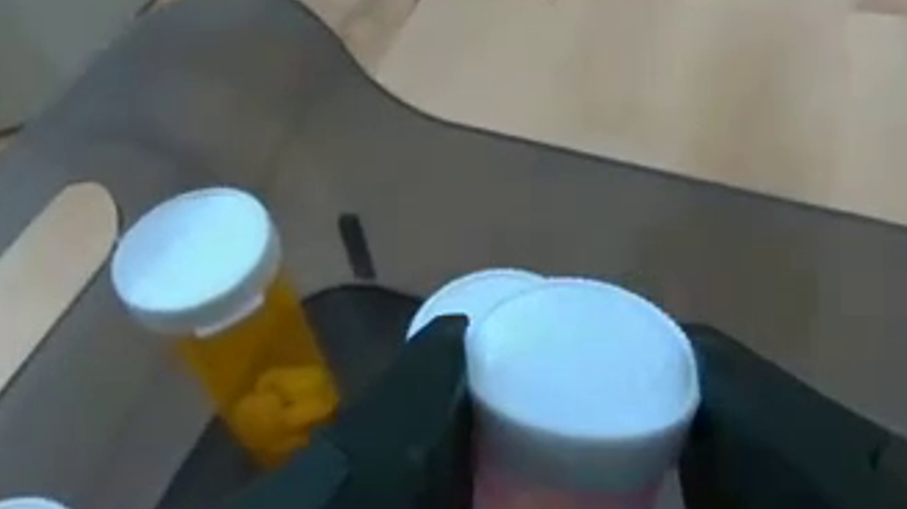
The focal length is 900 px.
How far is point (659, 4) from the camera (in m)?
0.280
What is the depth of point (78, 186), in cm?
15.5
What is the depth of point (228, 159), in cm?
17.4
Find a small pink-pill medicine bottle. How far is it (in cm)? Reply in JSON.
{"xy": [582, 358], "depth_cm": 9.8}
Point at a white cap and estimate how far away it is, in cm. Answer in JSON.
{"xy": [200, 253], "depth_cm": 14.6}
